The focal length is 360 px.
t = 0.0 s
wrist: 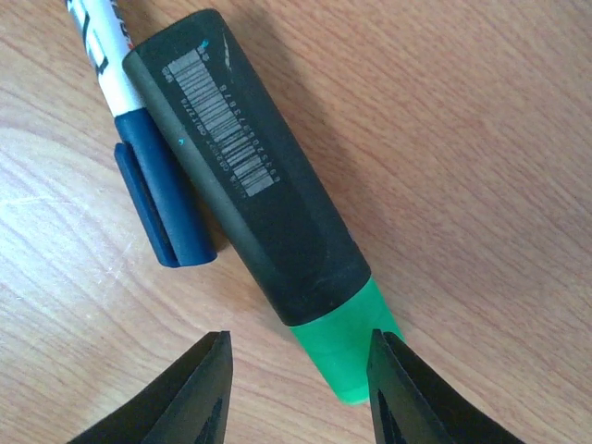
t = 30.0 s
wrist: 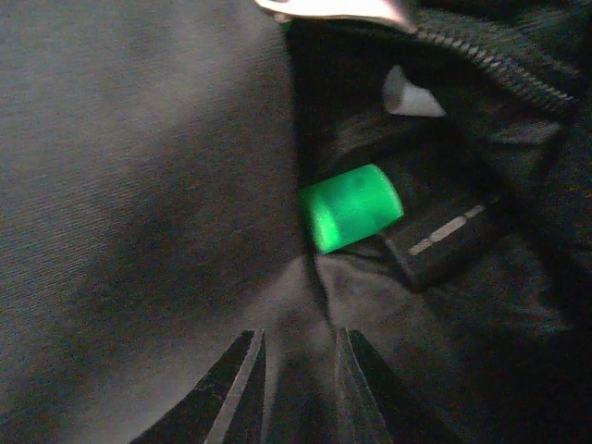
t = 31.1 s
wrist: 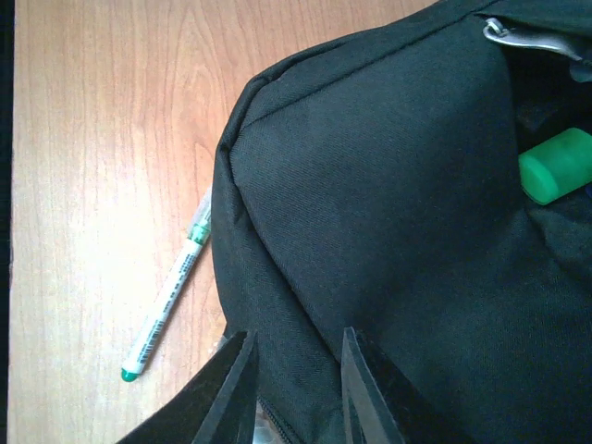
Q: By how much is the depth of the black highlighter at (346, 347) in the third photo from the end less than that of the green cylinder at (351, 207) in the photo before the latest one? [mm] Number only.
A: 45
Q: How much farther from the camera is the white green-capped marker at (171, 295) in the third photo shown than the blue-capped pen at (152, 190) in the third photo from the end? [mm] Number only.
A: 140
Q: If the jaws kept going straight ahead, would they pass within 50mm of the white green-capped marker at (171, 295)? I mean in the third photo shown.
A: no
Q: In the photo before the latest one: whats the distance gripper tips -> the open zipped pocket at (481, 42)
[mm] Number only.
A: 81
